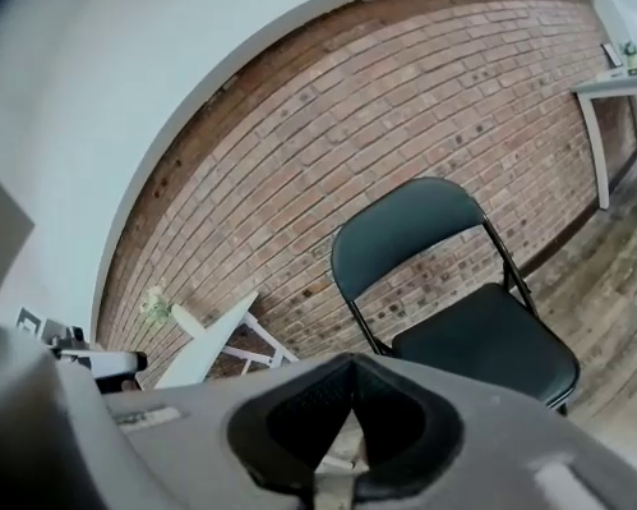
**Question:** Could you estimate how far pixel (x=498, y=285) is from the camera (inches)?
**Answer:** 16.8 inches

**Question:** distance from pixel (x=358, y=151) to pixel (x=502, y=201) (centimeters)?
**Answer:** 63.2 centimeters

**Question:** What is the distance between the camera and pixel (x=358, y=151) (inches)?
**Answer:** 23.8 inches

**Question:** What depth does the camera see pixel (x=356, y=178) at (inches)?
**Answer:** 25.1 inches

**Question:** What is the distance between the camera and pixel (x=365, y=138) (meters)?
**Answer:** 0.584 meters

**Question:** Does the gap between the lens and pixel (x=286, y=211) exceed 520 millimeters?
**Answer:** yes

